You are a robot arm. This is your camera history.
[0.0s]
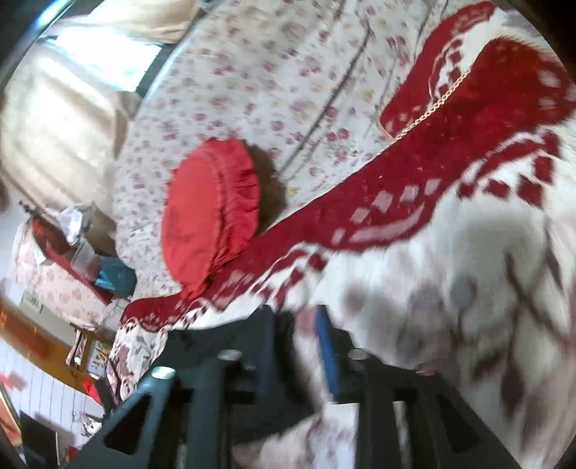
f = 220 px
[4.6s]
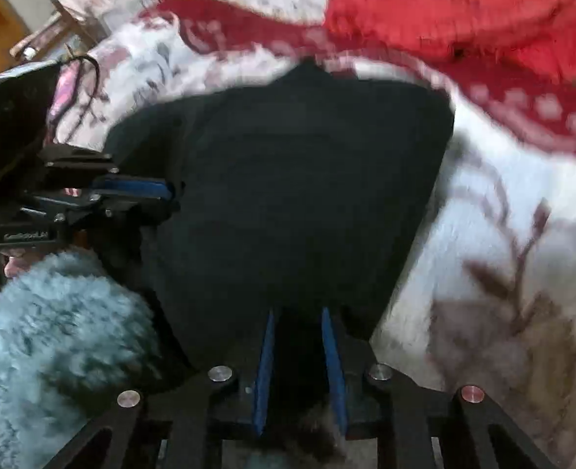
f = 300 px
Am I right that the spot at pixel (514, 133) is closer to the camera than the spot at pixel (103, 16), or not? Yes.
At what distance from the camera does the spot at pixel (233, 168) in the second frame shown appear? 15.4 cm.
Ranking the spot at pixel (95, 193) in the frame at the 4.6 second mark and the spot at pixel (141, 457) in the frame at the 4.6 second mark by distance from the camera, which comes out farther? The spot at pixel (95, 193) in the frame at the 4.6 second mark.
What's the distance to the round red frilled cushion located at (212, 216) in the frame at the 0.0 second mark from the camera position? 42.5 cm.
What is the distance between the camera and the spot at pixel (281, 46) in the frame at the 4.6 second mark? 30.1 cm.
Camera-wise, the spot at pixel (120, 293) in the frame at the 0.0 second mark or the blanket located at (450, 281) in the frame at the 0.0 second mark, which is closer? The blanket located at (450, 281) in the frame at the 0.0 second mark.
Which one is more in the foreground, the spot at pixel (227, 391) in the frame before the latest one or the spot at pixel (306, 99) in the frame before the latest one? The spot at pixel (227, 391) in the frame before the latest one.
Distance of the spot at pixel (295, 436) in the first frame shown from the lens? 14.4 cm.
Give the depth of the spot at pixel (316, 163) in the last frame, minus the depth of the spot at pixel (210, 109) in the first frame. -32.5 cm.
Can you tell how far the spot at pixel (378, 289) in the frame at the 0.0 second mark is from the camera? 16.1 cm.
